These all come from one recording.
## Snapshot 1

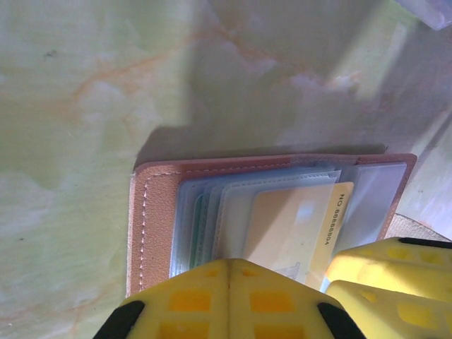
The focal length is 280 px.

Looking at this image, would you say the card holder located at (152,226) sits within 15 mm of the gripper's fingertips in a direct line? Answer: no
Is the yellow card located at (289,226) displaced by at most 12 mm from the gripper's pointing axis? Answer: no
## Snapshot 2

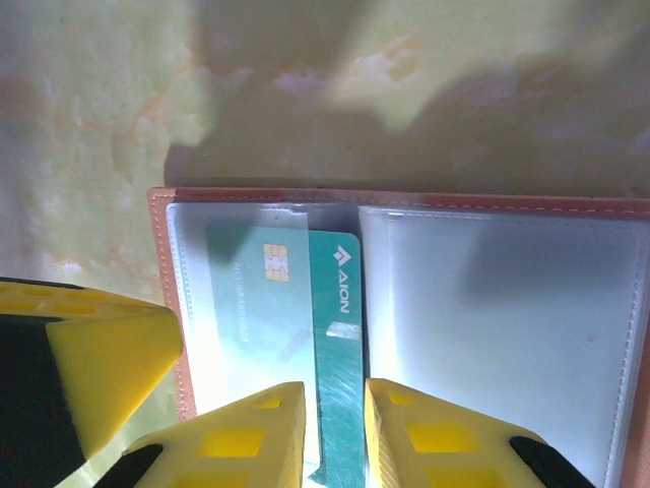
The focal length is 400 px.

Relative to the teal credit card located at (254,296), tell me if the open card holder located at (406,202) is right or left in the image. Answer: right
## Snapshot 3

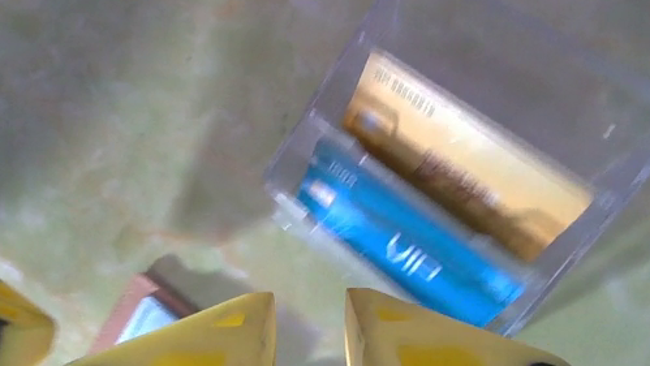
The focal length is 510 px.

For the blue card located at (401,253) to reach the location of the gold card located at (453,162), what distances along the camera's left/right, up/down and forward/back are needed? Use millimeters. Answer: right 15, then up 37, then back 16
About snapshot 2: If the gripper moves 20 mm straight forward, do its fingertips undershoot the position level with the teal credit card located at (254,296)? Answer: yes
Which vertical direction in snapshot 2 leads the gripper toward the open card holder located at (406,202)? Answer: up
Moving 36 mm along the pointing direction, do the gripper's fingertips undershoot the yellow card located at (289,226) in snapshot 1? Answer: no
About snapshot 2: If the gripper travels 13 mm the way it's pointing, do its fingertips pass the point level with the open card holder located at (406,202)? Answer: no
